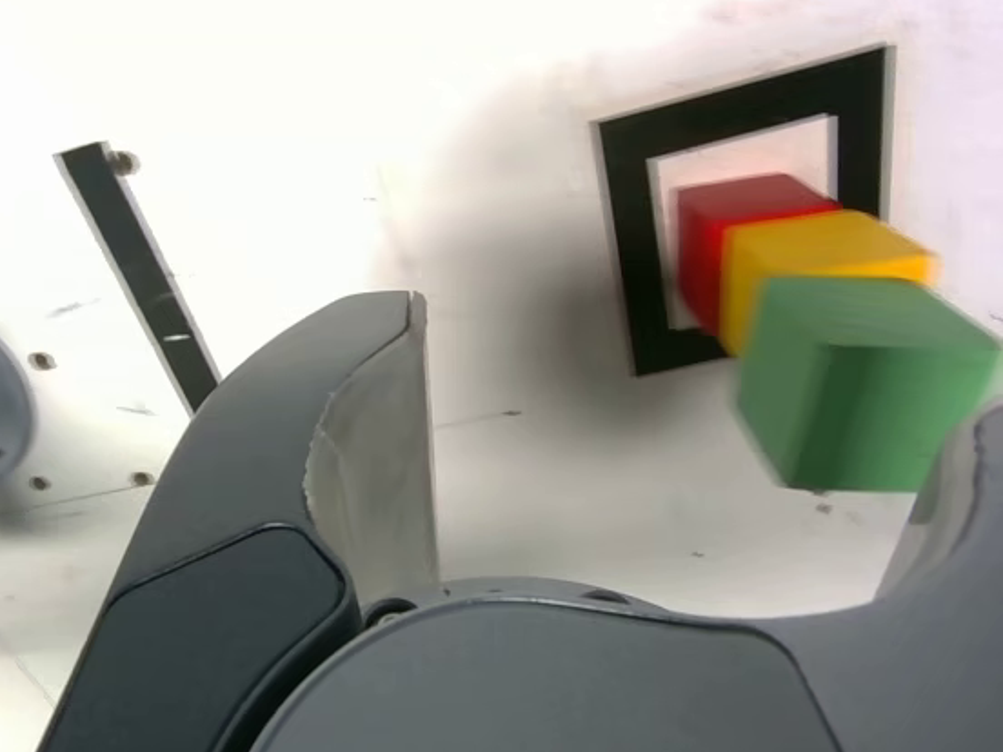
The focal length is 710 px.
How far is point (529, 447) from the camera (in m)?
0.315
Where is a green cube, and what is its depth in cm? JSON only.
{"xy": [863, 369], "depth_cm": 16.1}
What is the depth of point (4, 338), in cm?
29.8
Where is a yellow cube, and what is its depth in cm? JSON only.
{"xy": [844, 242], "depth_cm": 20.1}
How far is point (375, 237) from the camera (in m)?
0.270
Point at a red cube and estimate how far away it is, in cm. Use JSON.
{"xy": [709, 209], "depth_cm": 23.5}
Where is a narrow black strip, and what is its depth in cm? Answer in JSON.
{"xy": [108, 206], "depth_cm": 26.8}
